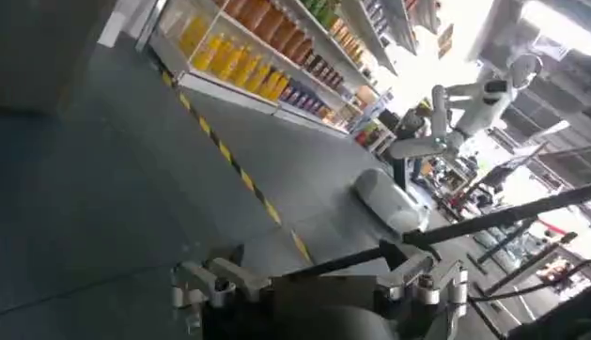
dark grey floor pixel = (101,204)
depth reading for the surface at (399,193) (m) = 2.45
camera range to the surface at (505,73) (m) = 2.11
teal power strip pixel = No teal power strip in this image
